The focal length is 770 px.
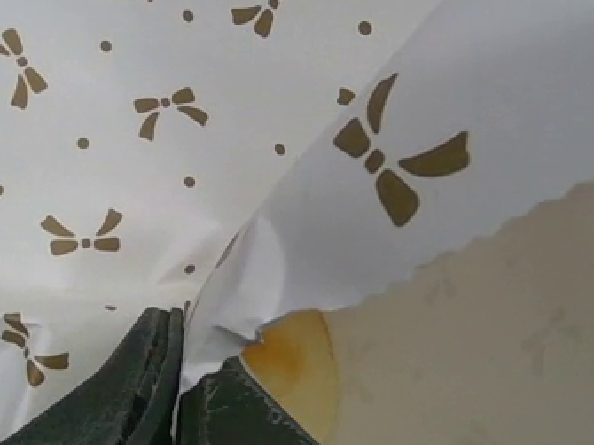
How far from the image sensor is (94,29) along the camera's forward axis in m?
0.174

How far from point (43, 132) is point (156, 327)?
0.069m

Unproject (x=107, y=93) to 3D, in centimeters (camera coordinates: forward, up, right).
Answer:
(17.5, 3.0, -4.5)

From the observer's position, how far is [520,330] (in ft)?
1.032

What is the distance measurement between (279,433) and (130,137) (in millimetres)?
104

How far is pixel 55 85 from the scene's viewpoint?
0.173 m

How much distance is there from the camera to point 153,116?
17.5 cm

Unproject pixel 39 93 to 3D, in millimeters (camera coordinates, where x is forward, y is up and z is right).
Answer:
(173, 30, -60)

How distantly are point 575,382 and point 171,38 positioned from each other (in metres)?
0.223

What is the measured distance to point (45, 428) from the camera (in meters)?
0.085

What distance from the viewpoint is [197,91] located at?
6.91 inches

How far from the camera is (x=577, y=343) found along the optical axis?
31.4cm

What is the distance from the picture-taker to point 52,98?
17.3 cm

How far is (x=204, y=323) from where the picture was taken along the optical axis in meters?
0.125

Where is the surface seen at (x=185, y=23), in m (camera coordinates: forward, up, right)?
(0.176, 0.046, -0.026)

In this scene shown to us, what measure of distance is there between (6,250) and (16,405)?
34 mm
